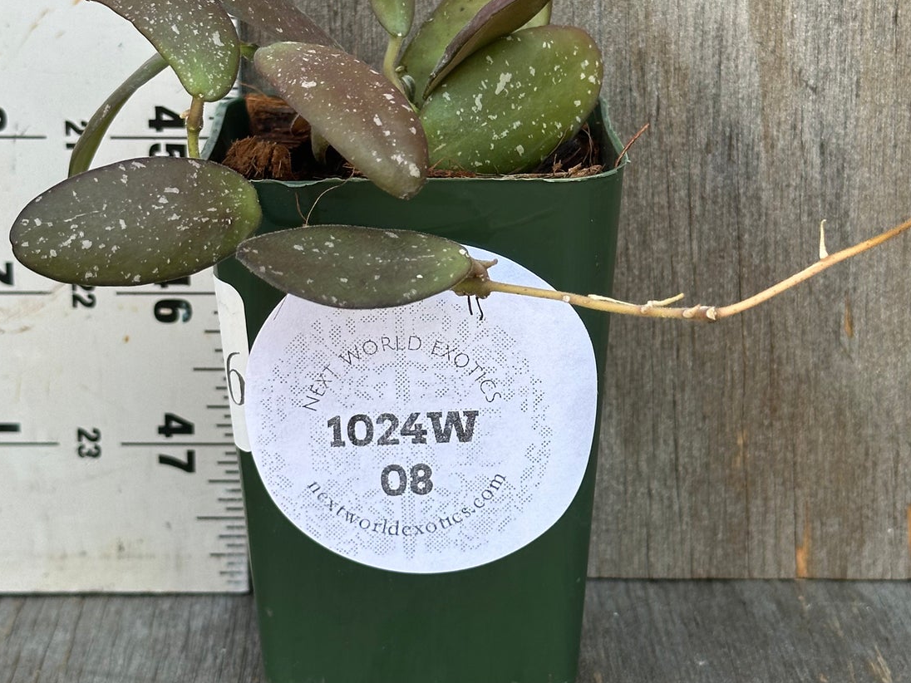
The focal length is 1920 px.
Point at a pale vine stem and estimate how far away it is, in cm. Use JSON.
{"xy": [778, 287], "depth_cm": 26.6}
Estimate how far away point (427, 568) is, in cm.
29.5
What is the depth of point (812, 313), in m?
0.340
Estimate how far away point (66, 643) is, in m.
0.328
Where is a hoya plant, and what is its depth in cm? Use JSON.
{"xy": [356, 115], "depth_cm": 25.4}
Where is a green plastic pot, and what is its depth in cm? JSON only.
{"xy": [450, 610], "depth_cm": 29.8}
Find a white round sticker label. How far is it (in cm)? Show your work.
Location: (422, 422)
Edge pixels: (249, 439), (596, 410)
Apparent size = √((596 − 249)² + (439 − 410)²) = 348 px
Real size ≈ 5.2 cm
Distance = focal length × real size ÷ apparent size = 1920 × 5.2 ÷ 348 = 28.7 cm
